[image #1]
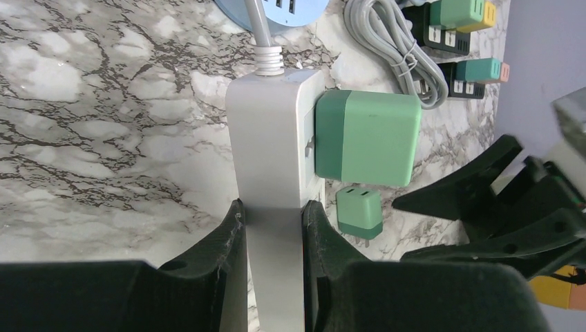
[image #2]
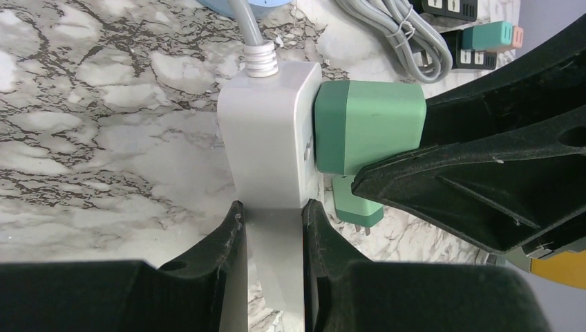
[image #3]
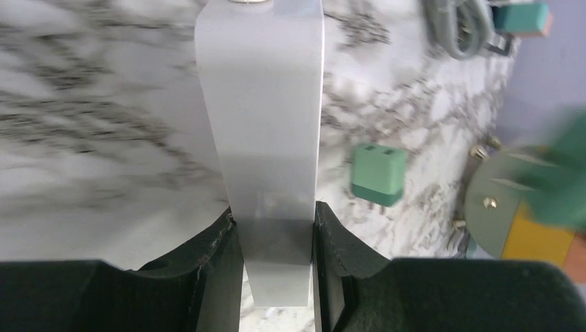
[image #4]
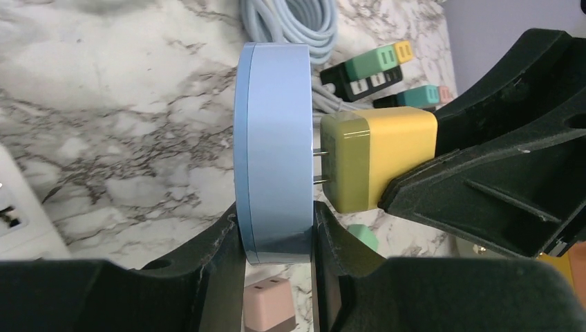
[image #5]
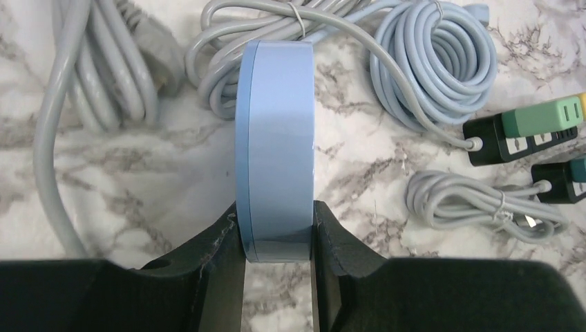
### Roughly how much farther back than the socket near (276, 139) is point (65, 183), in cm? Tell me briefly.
Close to 5.4 centimeters.

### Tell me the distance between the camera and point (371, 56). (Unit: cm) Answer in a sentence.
The depth is 24.7 centimeters.

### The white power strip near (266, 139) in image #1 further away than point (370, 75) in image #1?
no

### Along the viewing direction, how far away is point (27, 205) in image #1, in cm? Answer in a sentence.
The camera is 14.7 centimeters from point (27, 205) in image #1.

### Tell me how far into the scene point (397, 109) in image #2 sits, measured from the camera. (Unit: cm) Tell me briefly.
12.3 centimeters from the camera.

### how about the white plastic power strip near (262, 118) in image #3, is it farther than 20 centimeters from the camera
no

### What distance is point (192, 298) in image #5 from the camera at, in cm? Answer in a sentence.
I'd say 6.1 centimeters.

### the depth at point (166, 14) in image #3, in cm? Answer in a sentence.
Point (166, 14) in image #3 sits about 12.7 centimeters away.

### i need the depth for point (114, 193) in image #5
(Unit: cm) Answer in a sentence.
Point (114, 193) in image #5 sits about 16.9 centimeters away.

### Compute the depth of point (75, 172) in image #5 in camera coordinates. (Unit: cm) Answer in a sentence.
It's roughly 16.3 centimeters from the lens.

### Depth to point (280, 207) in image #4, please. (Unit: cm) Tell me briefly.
Maybe 10.8 centimeters.

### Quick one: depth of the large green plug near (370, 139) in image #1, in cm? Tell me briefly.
13.1 centimeters or so.

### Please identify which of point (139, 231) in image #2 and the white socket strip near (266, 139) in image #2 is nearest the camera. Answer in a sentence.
Pretty sure it's the white socket strip near (266, 139) in image #2.

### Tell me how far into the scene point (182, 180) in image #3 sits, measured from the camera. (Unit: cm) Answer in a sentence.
I'd estimate 15.3 centimeters.

